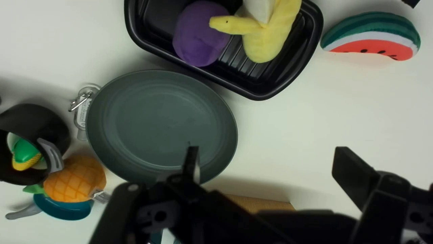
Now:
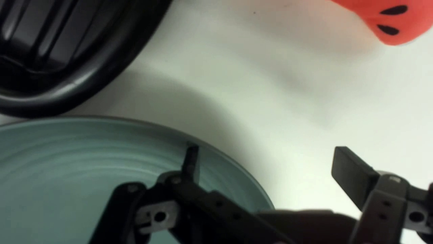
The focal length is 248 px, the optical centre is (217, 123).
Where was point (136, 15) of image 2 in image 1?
[297, 71]
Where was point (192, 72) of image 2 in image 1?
[308, 80]
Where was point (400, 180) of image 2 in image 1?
on the gripper
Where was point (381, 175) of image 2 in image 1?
on the gripper
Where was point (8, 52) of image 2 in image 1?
[249, 80]
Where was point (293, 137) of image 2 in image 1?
[350, 102]
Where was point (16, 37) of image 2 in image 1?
[252, 75]
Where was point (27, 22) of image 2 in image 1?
[256, 70]
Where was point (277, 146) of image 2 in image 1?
[342, 106]
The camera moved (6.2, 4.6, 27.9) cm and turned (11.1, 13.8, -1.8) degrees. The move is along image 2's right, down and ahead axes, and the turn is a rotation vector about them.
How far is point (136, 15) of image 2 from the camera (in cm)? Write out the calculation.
Match in image 1: (297, 71)
Lens distortion: small
Corrected for the turn = (297, 71) rotated by (-11.1, -13.8, 1.8) degrees = (234, 123)
Shift in y = 123 - 15 = 108 px
Pixels from centre = 123 - 123 = 0 px
Depth = (focal length * move down - pixels from centre * move ahead) / shift = (248 * 4.6 - 0 * 27.9) / 108 = (1140.8 - 0) / 108 = 1140.8 / 108 = 10.6 cm
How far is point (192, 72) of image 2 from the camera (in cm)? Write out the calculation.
Match in image 1: (308, 80)
Lens distortion: small
Corrected for the turn = (308, 80) rotated by (-11.1, -13.8, 1.8) degrees = (244, 131)
Shift in y = 131 - 72 = 59 px
Pixels from centre = 131 - 123 = 8 px
Depth = (focal length * move down - pixels from centre * move ahead) / shift = (248 * 4.6 - 8 * 27.9) / 59 = (1140.8 - 223.2) / 59 = 917.6 / 59 = 15.6 cm
